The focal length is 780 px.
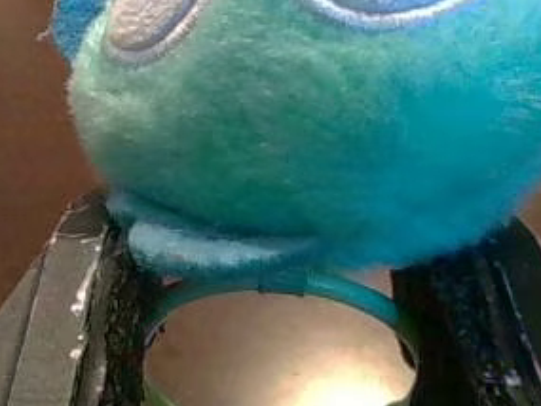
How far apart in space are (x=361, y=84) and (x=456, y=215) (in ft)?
0.056

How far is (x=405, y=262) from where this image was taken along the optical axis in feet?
0.273

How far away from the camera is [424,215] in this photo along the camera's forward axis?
0.078 metres

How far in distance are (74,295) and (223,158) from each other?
0.021 metres

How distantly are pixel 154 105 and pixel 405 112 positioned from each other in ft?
0.084

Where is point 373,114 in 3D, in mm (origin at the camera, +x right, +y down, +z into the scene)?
(9, -8, 72)

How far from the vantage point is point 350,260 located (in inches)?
3.23

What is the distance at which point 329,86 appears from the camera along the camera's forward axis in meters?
0.073

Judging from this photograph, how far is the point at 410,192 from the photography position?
0.248ft

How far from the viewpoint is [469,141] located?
74mm

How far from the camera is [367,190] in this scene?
0.075 metres

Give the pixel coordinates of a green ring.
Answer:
[266,357]

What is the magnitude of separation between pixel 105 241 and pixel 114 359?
14 millimetres

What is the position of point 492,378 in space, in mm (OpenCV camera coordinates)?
(20, 16, 76)

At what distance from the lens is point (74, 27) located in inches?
3.98
